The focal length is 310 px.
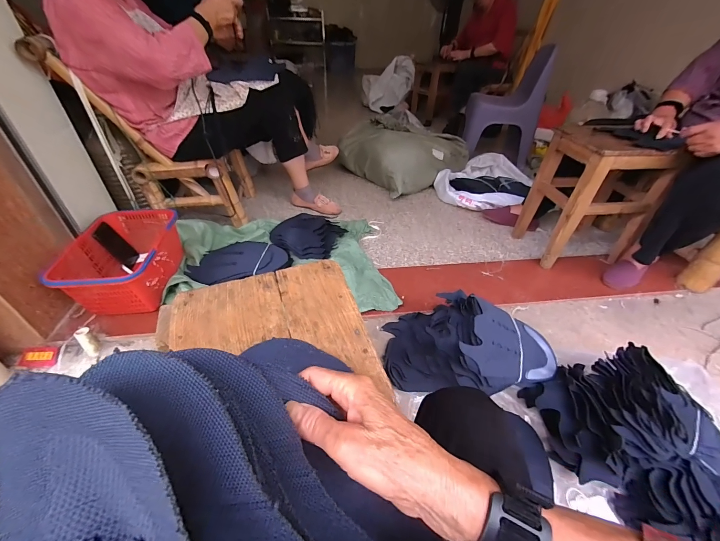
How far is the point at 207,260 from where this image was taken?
3.316 feet

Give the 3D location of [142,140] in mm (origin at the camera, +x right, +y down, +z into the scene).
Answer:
(-688, -410, 978)

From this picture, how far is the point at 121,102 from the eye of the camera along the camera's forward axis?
0.896m

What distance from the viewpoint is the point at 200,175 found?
1.057m

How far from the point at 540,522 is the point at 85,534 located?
260 mm

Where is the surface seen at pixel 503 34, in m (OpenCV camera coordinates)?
(1.001, -1.639, 2.150)

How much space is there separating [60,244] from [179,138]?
1.458ft

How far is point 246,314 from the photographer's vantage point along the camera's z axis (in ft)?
1.382

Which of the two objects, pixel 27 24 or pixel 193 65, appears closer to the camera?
pixel 193 65

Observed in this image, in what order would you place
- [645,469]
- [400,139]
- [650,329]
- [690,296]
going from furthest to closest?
1. [400,139]
2. [690,296]
3. [650,329]
4. [645,469]

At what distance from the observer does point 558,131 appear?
96.6 cm

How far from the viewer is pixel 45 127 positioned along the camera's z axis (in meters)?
0.873

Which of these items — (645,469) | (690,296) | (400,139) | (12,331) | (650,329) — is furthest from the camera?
(400,139)

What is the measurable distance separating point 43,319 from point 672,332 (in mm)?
1776

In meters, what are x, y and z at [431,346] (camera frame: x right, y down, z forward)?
(0.181, 0.193, 0.785)

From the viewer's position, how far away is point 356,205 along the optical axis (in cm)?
140.7

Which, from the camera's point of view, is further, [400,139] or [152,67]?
[400,139]

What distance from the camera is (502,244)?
1198 millimetres

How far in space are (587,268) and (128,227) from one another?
1570mm

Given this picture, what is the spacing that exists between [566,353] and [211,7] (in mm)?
1386

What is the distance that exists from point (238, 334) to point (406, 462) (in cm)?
28.2

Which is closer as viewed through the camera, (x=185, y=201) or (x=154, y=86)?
(x=154, y=86)

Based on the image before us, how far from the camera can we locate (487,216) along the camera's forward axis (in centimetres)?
131.7
